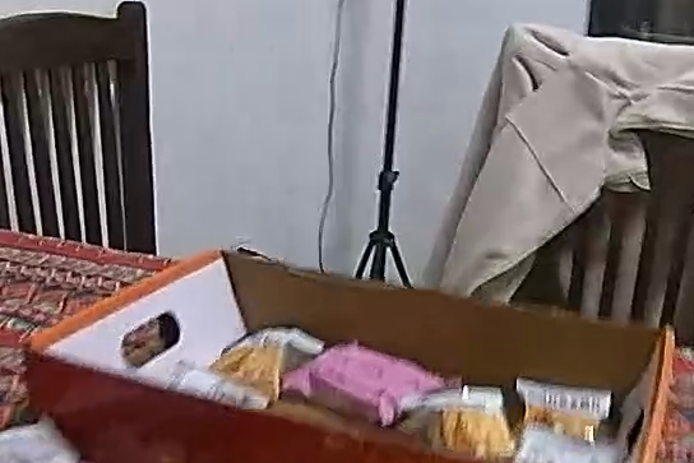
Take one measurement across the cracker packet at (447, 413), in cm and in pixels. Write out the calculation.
Actual size ≈ 6.2 cm
Endpoints: (411, 404), (512, 430)
Size in pixels = sqrt((512 - 411)^2 + (430 - 404)^2) = 104 px
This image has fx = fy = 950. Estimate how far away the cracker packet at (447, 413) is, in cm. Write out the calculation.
Distance = focal length * actual size / size in pixels = 950 * 6.2 / 104 = 56.6 cm
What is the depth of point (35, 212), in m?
1.21
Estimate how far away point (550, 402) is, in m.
0.60
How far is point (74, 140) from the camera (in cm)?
127.1
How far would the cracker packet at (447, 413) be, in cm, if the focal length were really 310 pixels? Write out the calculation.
Distance = focal length * actual size / size in pixels = 310 * 6.2 / 104 = 18.5 cm
